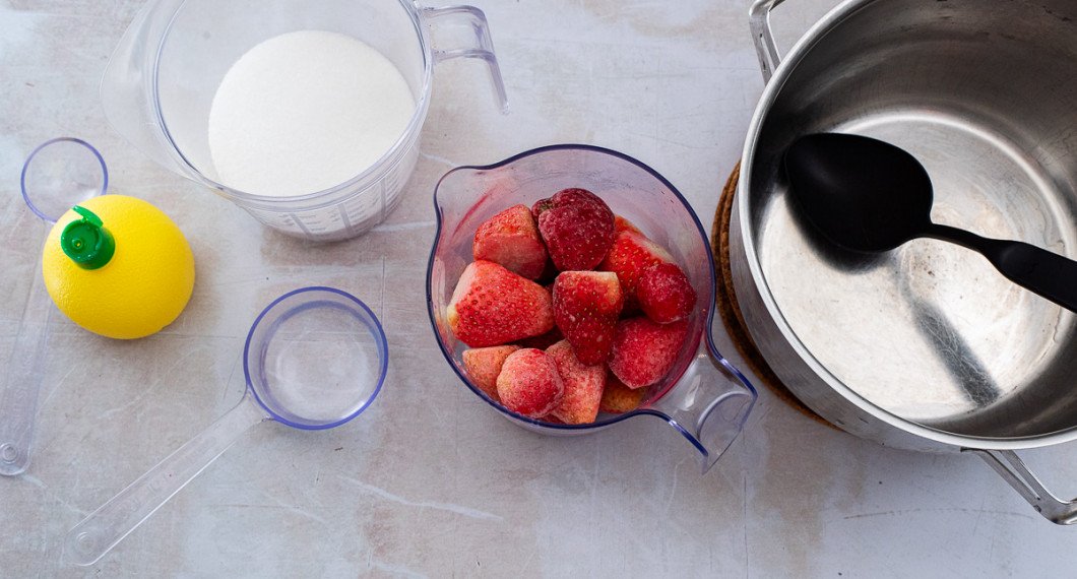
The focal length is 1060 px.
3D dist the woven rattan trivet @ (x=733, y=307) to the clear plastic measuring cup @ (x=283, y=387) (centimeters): 18.1
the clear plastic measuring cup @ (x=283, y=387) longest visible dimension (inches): 6.1
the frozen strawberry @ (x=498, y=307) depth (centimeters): 37.0
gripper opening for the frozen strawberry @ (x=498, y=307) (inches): 1.1
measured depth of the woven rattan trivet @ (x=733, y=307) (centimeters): 42.1
